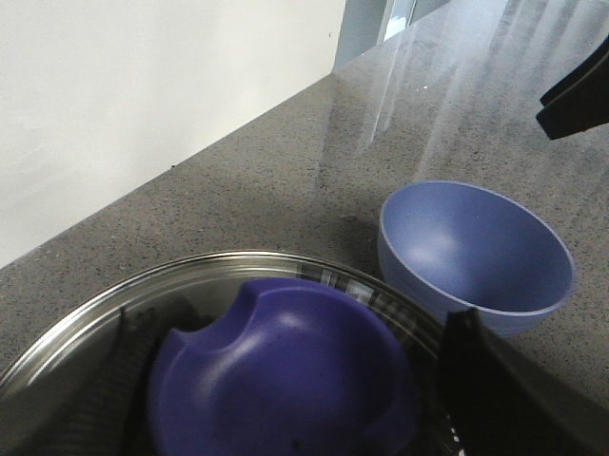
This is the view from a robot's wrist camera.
**Question:** I want the one farther from the camera, the surface at [496, 64] or the surface at [375, 152].
**Answer:** the surface at [496, 64]

**Question:** what is distance of the surface at [313, 289] to the camera
**Answer:** 13.1 cm

**Question:** Pick the farther one: the surface at [254, 358] or the surface at [442, 214].
**Answer:** the surface at [442, 214]

**Question:** How far would I have to move to get from the surface at [5, 141] to the surface at [496, 64] in a straight line?
**Answer:** 81.1 cm

**Question:** Quick one: depth of the surface at [457, 241]?
**Answer:** 42.0 cm

**Question:** Camera distance of the surface at [5, 141]?
**Answer:** 31.5 cm

**Question:** need distance the surface at [457, 241] to the surface at [375, 152]
**Answer:** 18.4 cm

